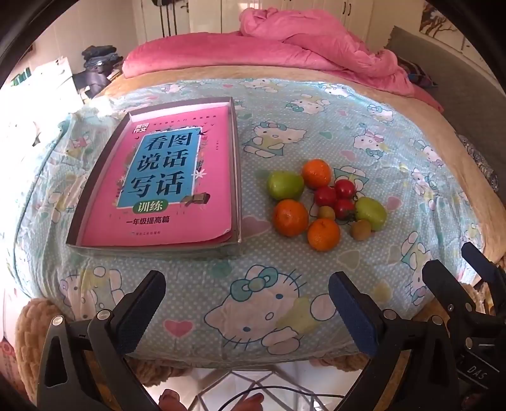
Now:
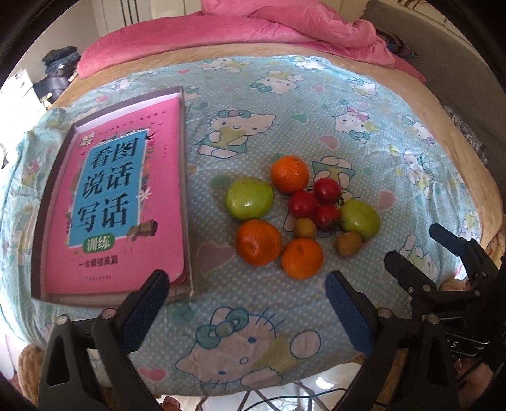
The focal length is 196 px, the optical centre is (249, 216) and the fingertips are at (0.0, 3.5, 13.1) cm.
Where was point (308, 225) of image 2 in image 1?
[330, 211]
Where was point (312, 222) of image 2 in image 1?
[332, 209]
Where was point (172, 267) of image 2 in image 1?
[219, 227]
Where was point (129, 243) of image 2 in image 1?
[182, 208]
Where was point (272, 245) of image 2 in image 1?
[302, 219]
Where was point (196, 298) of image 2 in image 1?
[235, 257]
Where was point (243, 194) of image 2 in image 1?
[282, 180]
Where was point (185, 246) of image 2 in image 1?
[234, 212]
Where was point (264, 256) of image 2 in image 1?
[295, 226]
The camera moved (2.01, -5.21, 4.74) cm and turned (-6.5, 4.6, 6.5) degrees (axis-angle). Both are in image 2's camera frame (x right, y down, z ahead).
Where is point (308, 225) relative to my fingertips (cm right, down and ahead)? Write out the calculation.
Same point in image 1: (330, 211)
Lens distortion: small
Corrected for the turn = (330, 211) rotated by (6.5, -4.6, -6.5) degrees = (311, 181)
Parallax in y = 181 - 225 = -44 px
Pixels from centre = 181 - 216 = -35 px
Depth = (focal length * move down - pixels from centre * move ahead) / parallax = (196 * (-5.21) - (-35) * 4.74) / (-44) = (-1021.16 - (-165.9)) / (-44) = -855.26 / (-44) = 19.4 cm
Right of the camera ~ 6.1 cm
Down from the camera ~ 1.0 cm
Offset = (right, down, depth) - fingertips = (6.1, 1.0, 19.4) - (0.0, 3.5, 13.1) = (6.1, -2.5, 6.3) cm
If I closed now, would that point be between the fingertips? no
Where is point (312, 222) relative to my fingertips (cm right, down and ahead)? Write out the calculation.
Same point in image 1: (332, 209)
Lens distortion: small
Corrected for the turn = (332, 209) rotated by (6.5, -4.6, -6.5) degrees = (312, 179)
Parallax in y = 179 - 222 = -43 px
Pixels from centre = 179 - 216 = -37 px
Depth = (focal length * move down - pixels from centre * move ahead) / parallax = (196 * (-5.21) - (-37) * 4.74) / (-43) = (-1021.16 - (-175.38)) / (-43) = -845.78 / (-43) = 19.7 cm
Right of the camera ~ 6.6 cm
Down from the camera ~ 0.6 cm
Offset = (right, down, depth) - fingertips = (6.6, 0.6, 19.7) - (0.0, 3.5, 13.1) = (6.6, -2.9, 6.6) cm
If I closed now, would that point be between the fingertips? no
